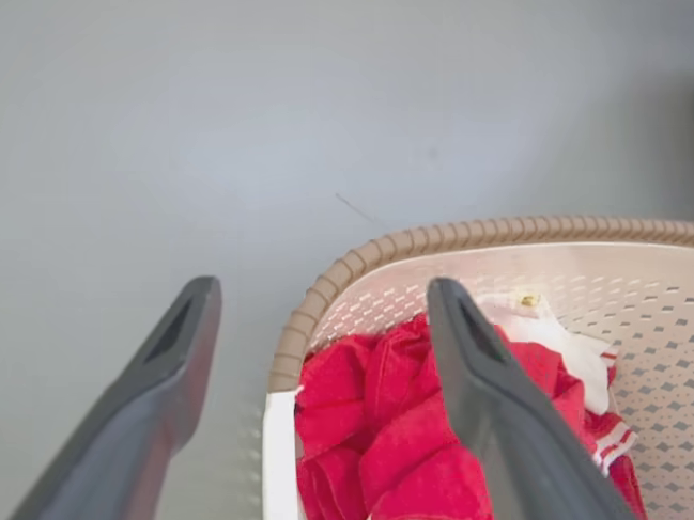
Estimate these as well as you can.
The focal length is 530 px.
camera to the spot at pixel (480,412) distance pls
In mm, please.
82 mm

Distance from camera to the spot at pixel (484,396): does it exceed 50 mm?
yes

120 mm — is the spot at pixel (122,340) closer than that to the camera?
no

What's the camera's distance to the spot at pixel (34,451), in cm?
24.9 cm

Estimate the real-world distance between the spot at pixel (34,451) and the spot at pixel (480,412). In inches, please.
10.1 in

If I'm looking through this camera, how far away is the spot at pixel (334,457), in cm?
25.9 cm

